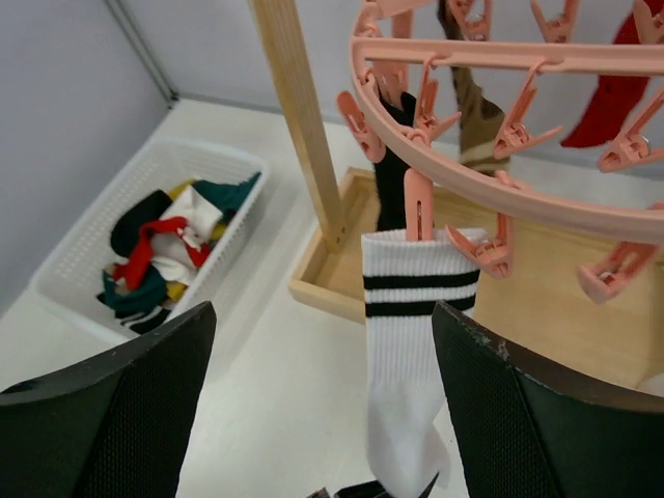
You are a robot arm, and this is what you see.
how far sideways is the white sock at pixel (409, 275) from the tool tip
0.049 m right.
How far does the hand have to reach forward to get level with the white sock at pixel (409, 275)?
0.061 m.
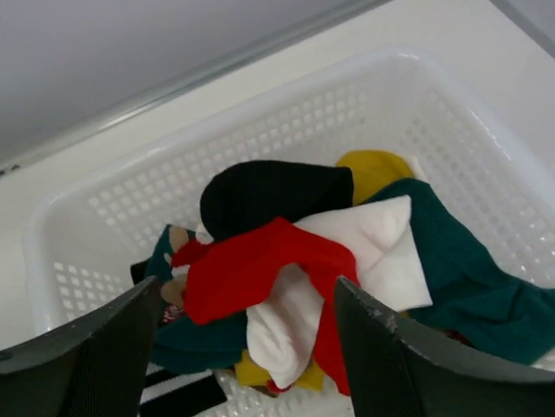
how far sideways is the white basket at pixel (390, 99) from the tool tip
0.121 m right.
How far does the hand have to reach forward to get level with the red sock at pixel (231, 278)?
0.080 m.
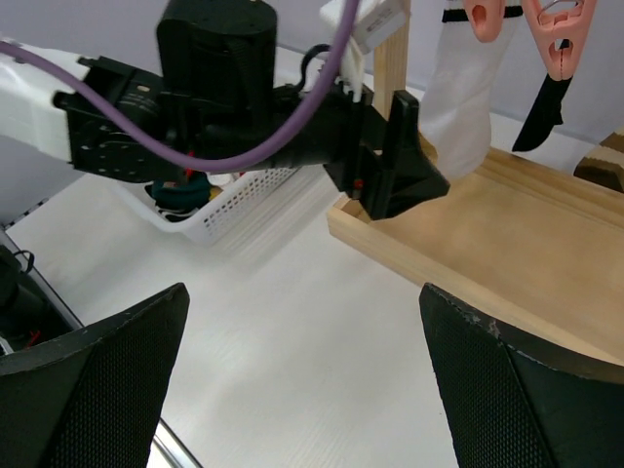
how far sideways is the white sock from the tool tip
0.157 m right.
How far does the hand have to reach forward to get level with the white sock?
0.268 m.
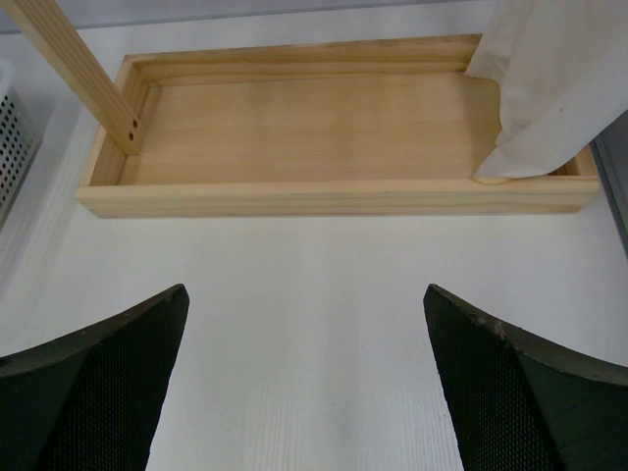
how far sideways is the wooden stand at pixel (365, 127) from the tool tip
0.072 m right.
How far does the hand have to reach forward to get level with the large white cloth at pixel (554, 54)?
0.292 m.
